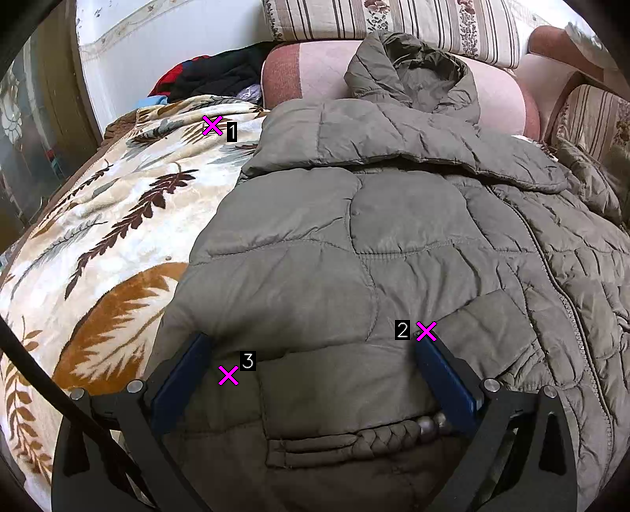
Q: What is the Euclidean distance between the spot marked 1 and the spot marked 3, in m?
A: 0.488
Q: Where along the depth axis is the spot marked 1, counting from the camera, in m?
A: 0.406
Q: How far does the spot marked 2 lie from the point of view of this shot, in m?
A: 0.089
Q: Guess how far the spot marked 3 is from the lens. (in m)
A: 0.089
